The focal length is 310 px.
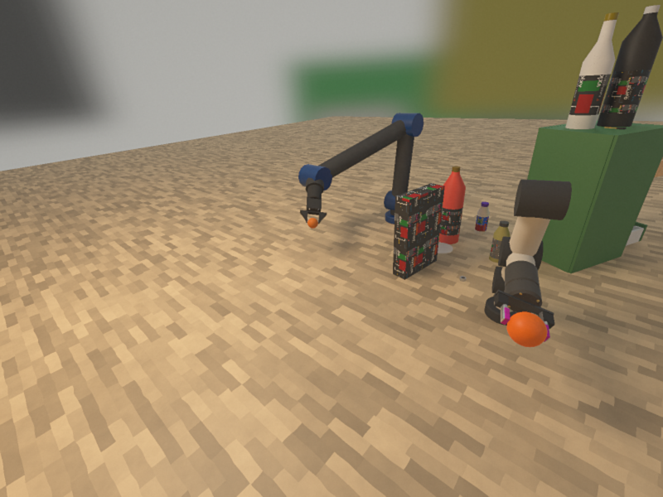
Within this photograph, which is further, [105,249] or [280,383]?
[105,249]

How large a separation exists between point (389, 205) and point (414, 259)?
0.493 meters

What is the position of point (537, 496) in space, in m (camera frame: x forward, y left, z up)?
(0.518, -0.339, -0.408)

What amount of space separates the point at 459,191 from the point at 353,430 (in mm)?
936

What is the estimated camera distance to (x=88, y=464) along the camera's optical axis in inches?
23.89

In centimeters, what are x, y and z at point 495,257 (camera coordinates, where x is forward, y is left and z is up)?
(116.0, -60.3, -3.2)

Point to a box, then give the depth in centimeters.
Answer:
(417, 229), 104.6 centimeters

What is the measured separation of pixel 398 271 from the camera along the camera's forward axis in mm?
1111

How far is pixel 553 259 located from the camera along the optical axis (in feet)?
3.671

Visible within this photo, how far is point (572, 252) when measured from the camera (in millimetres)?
1051

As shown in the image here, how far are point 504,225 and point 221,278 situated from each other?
1.041 metres

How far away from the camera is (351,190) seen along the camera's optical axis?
2.066 metres

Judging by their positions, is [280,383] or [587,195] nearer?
[280,383]

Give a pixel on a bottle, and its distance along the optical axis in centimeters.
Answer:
(482, 219), 134.6 centimeters

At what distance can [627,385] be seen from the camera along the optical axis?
2.255 ft

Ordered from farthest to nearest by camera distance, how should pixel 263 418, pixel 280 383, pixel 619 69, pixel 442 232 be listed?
pixel 442 232, pixel 619 69, pixel 280 383, pixel 263 418

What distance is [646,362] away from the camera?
0.738m

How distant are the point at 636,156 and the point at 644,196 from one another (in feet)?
0.635

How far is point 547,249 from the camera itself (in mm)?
1131
